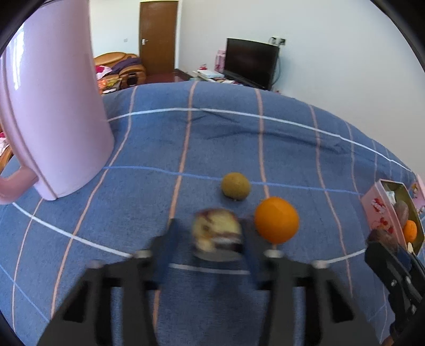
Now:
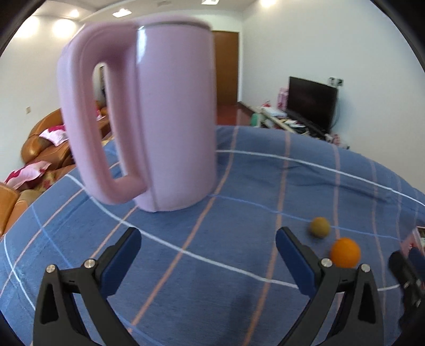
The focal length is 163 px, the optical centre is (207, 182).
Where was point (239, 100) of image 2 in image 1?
[176, 66]
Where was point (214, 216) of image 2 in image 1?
[104, 191]
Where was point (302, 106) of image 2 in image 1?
[240, 65]
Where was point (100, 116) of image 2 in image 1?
hidden
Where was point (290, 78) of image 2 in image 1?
[228, 39]
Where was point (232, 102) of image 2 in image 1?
[170, 70]
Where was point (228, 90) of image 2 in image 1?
[164, 58]
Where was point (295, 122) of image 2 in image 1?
[233, 81]
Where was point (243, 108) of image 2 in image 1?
[180, 74]
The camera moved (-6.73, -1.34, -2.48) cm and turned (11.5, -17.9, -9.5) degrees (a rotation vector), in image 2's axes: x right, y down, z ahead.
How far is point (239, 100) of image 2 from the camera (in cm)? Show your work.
Same point in image 1: (176, 66)
Lens distortion: too large to triangulate
Depth ≈ 379.2 cm
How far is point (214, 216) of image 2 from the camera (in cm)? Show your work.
Same point in image 1: (104, 191)
Lens distortion: too large to triangulate
Depth ≈ 18.7 cm
